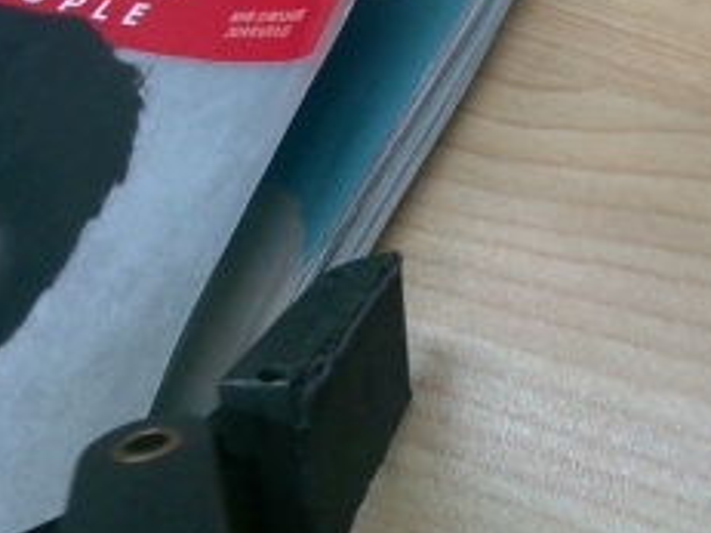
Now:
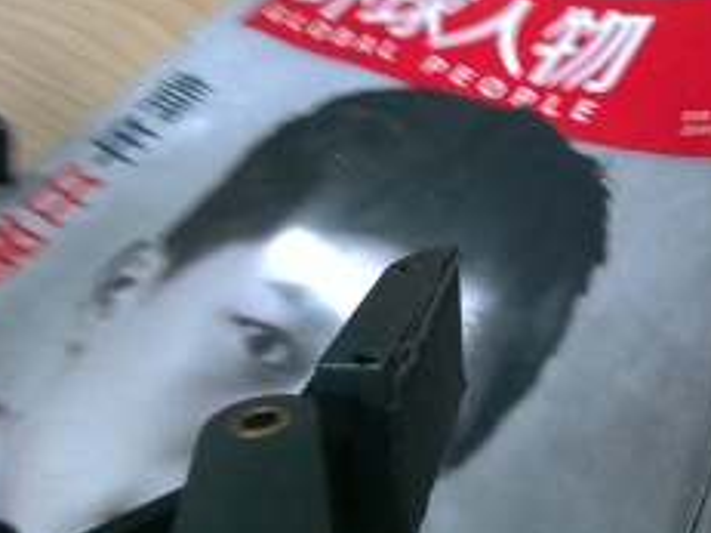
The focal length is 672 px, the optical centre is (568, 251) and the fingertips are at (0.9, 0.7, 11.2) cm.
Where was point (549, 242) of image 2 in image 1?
[70, 164]
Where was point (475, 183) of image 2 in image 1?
out of view
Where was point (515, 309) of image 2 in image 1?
[10, 234]
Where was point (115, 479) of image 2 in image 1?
out of view
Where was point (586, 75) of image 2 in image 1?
out of view
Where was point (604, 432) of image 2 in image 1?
[87, 368]
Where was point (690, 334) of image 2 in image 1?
[190, 252]
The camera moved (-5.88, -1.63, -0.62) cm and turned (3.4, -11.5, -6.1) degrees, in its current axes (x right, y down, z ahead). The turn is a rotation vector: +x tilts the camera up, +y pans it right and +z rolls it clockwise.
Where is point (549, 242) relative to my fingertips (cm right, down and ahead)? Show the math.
Same point in image 1: (70, 164)
Lens distortion: small
Without the rotation = (70, 164) rotated by (-3.4, 11.5, 6.1) degrees = (265, 172)
Parallax in x = 265 - 549 = -284 px
Pixels from centre = 265 - 568 = -303 px
Depth = (focal length * move right - pixels from centre * move ahead) / parallax = (672 * (-5.88) - (-303) * (-0.62)) / (-284) = (-3951.36 - 187.86) / (-284) = -4139.22 / (-284) = 14.6 cm
Right of the camera = (x - centre x) * depth / focal length = (549 - 568) * 14.6 / 672 = -0.4 cm
Down from the camera = (y - centre y) * depth / focal length = (242 - 251) * 14.6 / 672 = -0.2 cm
Offset = (right, down, depth) - fingertips = (-0.4, -0.2, 14.6) - (0.9, 0.7, 11.2) = (-1.3, -0.9, 3.4) cm
Between the fingers? no
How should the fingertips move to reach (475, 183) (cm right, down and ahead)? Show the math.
Same point in image 1: out of view, so can't triangulate
Estimated depth: about 15.8 cm
Right of the camera = (x - centre x) * depth / focal length = (475 - 568) * 15.8 / 672 = -2.2 cm
Down from the camera = (y - centre y) * depth / focal length = (183 - 251) * 15.8 / 672 = -1.6 cm
Offset = (right, down, depth) - fingertips = (-2.2, -1.6, 15.8) - (0.9, 0.7, 11.2) = (-3.1, -2.3, 4.6) cm
Between the fingers? no
